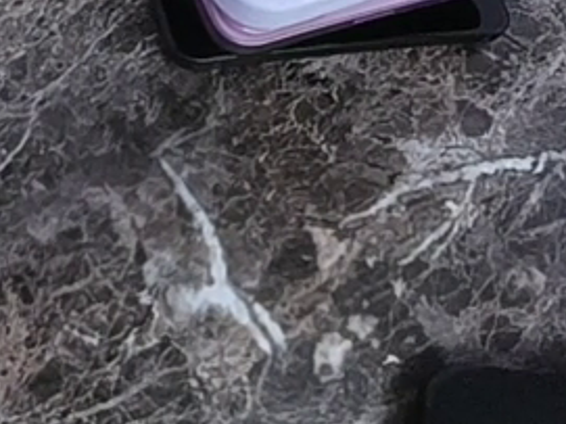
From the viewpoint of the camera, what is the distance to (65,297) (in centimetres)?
20.7

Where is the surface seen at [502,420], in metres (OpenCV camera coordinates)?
(0.070, 0.066, 0.214)

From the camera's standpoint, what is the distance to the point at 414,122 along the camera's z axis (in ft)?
0.869

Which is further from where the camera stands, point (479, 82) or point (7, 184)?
point (479, 82)

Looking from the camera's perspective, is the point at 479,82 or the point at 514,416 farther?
the point at 479,82

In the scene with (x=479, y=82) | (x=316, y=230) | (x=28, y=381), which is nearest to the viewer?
(x=28, y=381)

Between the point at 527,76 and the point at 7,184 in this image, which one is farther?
the point at 527,76

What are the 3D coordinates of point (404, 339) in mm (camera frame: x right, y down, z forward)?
(42, 44, 242)

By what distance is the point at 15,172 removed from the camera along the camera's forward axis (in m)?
0.210

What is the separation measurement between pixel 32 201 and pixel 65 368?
5.1cm

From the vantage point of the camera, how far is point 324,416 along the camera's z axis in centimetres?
22.5

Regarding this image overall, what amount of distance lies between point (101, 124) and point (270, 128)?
57 millimetres

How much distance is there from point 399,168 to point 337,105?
0.032 m

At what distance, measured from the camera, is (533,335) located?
26.2 cm

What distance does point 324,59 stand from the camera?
258mm

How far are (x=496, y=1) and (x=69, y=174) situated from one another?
18.4 cm

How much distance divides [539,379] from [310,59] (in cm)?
13.7

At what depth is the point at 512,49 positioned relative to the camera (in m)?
0.293

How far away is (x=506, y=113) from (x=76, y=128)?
0.169m

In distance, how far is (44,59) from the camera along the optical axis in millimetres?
222

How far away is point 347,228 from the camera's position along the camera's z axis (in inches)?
9.62

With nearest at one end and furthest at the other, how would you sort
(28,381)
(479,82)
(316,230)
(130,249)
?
(28,381) < (130,249) < (316,230) < (479,82)

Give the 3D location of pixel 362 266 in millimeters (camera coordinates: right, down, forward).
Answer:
(27, 18, 243)
